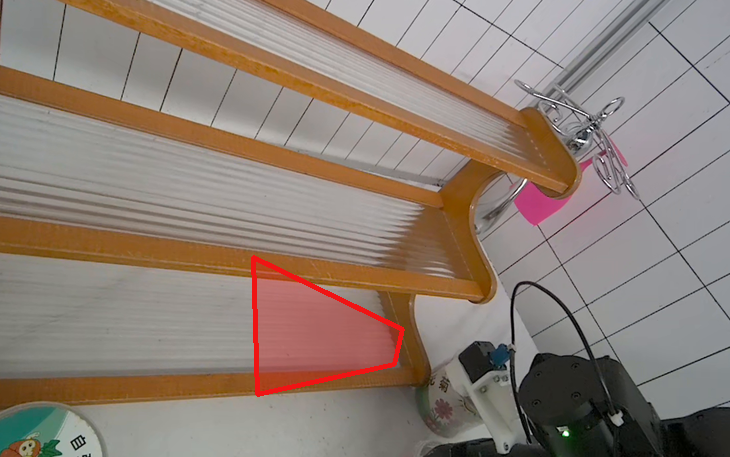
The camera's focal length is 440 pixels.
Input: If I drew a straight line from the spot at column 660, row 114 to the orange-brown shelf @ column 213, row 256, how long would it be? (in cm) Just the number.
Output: 76.3
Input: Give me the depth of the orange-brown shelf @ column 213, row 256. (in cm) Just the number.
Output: 33.0
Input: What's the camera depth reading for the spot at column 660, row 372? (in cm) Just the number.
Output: 75.3
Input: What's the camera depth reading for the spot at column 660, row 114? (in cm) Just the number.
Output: 77.9
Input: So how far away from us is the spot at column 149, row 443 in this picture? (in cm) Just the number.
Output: 36.5
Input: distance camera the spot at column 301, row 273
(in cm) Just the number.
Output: 38.2
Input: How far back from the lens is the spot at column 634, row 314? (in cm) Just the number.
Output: 78.3
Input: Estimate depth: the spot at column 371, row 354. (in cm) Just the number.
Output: 59.0
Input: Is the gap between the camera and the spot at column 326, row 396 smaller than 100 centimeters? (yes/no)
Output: Yes
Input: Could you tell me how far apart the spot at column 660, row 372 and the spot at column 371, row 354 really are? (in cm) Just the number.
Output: 48.4
